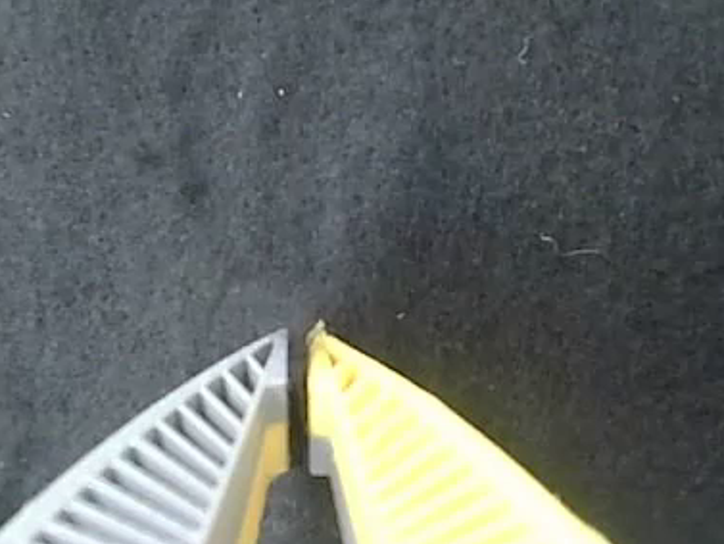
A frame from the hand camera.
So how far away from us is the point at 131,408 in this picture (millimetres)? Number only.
150
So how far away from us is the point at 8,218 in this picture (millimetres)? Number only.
157
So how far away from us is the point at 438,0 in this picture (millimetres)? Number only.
143
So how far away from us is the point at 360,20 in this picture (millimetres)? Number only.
145
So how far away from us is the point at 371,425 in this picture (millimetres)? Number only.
110
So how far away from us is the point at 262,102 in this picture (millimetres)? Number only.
148
